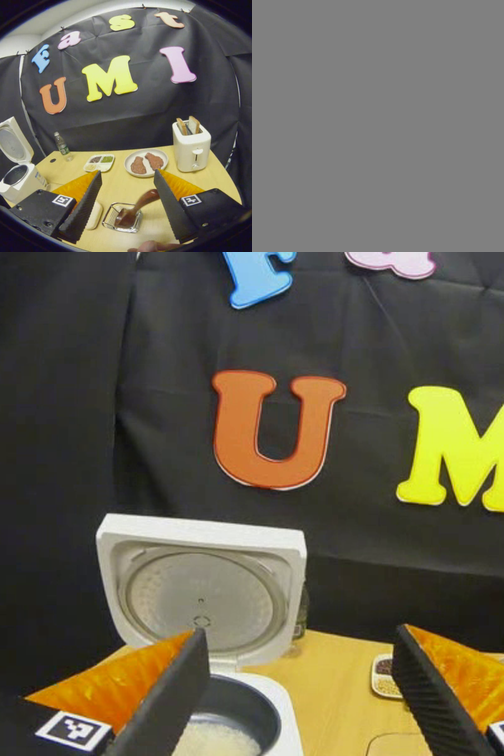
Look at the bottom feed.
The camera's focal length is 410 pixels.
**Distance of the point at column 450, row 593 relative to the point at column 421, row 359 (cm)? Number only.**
59.5

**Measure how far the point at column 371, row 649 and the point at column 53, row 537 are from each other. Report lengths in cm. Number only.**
74.0

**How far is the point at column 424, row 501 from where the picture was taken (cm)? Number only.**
79.9

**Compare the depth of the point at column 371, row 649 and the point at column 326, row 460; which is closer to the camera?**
point at column 371, row 649

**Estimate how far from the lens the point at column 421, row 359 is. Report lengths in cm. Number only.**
74.4

